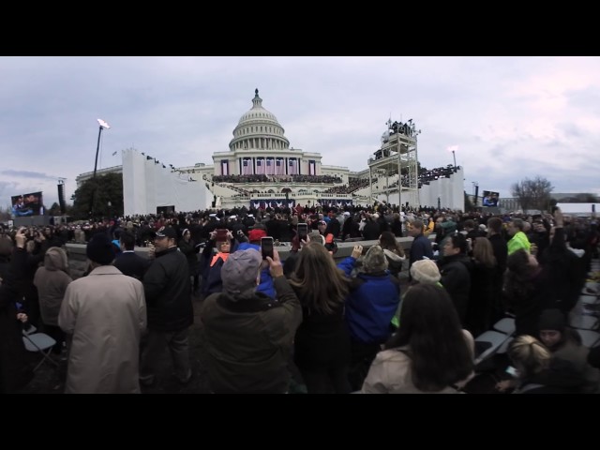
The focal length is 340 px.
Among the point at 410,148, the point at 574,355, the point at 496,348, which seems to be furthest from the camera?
the point at 410,148

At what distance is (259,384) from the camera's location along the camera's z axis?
230 cm

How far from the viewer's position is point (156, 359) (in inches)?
157

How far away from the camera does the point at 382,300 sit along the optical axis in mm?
3115

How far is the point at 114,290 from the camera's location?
2758 millimetres

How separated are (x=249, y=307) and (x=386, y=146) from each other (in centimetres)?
3983

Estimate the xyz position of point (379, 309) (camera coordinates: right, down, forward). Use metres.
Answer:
(0.73, 0.78, 3.09)

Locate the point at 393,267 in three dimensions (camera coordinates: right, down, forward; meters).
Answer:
(1.47, 0.67, 5.27)

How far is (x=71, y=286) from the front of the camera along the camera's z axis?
273 cm

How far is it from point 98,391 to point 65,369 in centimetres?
208

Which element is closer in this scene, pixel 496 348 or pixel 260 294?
pixel 260 294

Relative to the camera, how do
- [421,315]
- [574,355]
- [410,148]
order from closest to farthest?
[421,315], [574,355], [410,148]

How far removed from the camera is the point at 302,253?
285 centimetres

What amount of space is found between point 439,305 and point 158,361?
149 inches

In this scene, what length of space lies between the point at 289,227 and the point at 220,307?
973 cm

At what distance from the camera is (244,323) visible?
2211mm

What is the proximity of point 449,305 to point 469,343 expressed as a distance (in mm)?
364

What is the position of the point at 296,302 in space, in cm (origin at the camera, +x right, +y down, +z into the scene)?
(-2, 57, 249)

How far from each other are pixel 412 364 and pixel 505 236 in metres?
6.75

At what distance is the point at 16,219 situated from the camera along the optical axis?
39.4 meters

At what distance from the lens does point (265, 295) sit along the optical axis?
2.57 meters

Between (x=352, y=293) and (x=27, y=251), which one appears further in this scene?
(x=27, y=251)

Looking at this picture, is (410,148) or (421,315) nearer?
(421,315)
